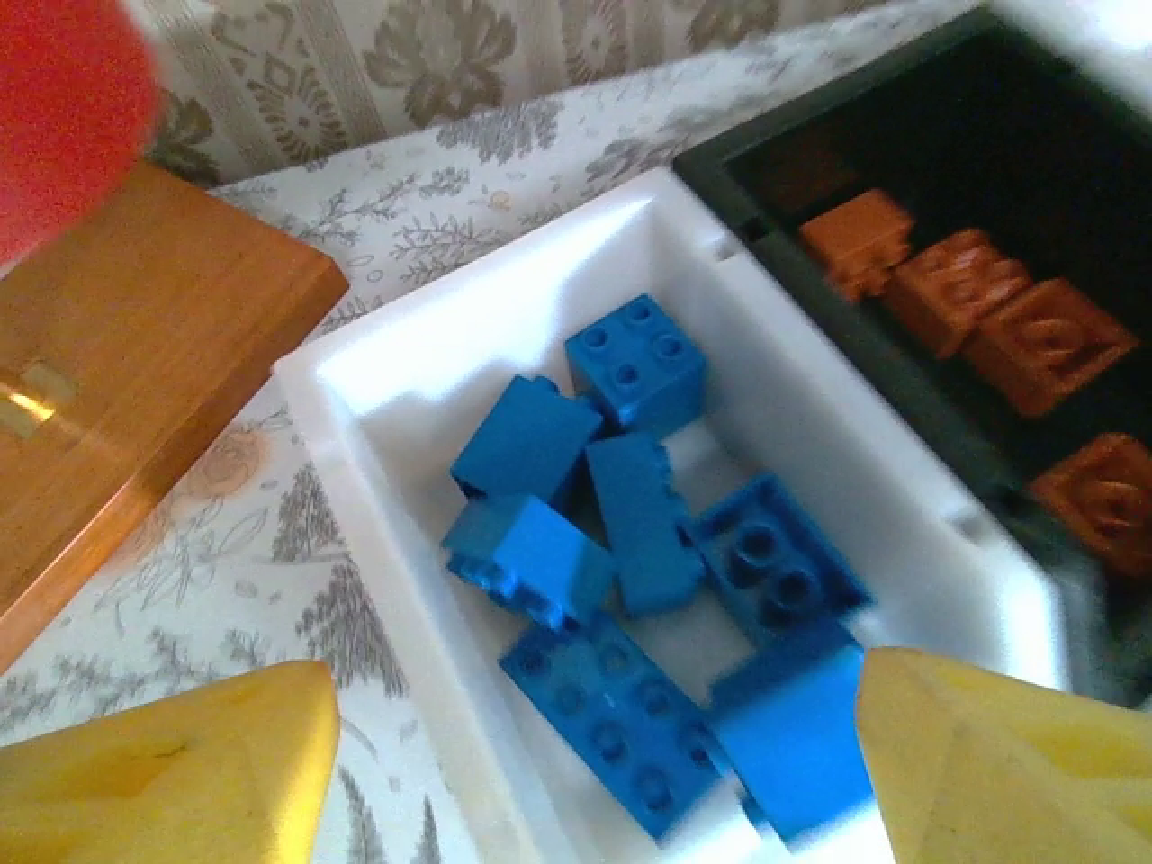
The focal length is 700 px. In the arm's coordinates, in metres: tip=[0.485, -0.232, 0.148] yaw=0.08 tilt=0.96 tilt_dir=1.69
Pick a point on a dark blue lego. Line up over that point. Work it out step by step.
Dark blue lego: pixel (594, 684)
Going straight down, the gripper lands at: (620, 753)
Gap right in the picture ≈ -0.007 m
Gap up in the picture ≈ 0.017 m
Picture right, in the arm's axes = (cos(yaw), sin(yaw)) = (cos(0.08), sin(0.08)) = (0.997, 0.080)
Picture up, in the arm's axes = (-sin(yaw), cos(yaw)) = (-0.080, 0.997)
Move = gap right × picture right + gap up × picture up = -0.007 × (0.997, 0.080) + 0.017 × (-0.080, 0.997) = (-0.008, 0.016) m
Target = tip + move = (0.485, -0.232) + (-0.008, 0.016) = (0.477, -0.216) m
Distance to move = √((-0.008)² + 0.016²) = 0.018 m
Lined up before the move (within 0.02 m)? 0.018 < 0.02, so yes
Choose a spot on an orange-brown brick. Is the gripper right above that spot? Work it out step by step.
Orange-brown brick: pixel (1050, 341)
Going straight down, the gripper lands at: (620, 753)
Gap right in the picture ≈ 0.144 m
Gap up in the picture ≈ 0.119 m
Picture right, in the arm's axes = (cos(yaw), sin(yaw)) = (cos(0.08), sin(0.08)) = (0.997, 0.080)
Picture up, in the arm's axes = (-sin(yaw), cos(yaw)) = (-0.080, 0.997)
Move = gap right × picture right + gap up × picture up = 0.144 × (0.997, 0.080) + 0.119 × (-0.080, 0.997) = (0.134, 0.130) m
Target = tip + move = (0.485, -0.232) + (0.134, 0.130) = (0.619, -0.102) m
Distance to move = √(0.134² + 0.130²) = 0.187 m
Lined up (within 0.02 m)? 0.187 ≥ 0.02, so no
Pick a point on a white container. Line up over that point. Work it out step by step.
White container: pixel (389, 395)
Going straight down, the gripper lands at: (620, 753)
Gap right in the picture ≈ -0.061 m
Gap up in the picture ≈ 0.090 m
Picture right, in the arm's axes = (cos(yaw), sin(yaw)) = (cos(0.08), sin(0.08)) = (0.997, 0.080)
Picture up, in the arm's axes = (-sin(yaw), cos(yaw)) = (-0.080, 0.997)
Move = gap right × picture right + gap up × picture up = -0.061 × (0.997, 0.080) + 0.090 × (-0.080, 0.997) = (-0.068, 0.085) m
Target = tip + move = (0.485, -0.232) + (-0.068, 0.085) = (0.417, -0.147) m
Distance to move = √((-0.068)² + 0.085²) = 0.109 m
Lined up before the move (within 0.02 m)? 0.109 ≥ 0.02, so no
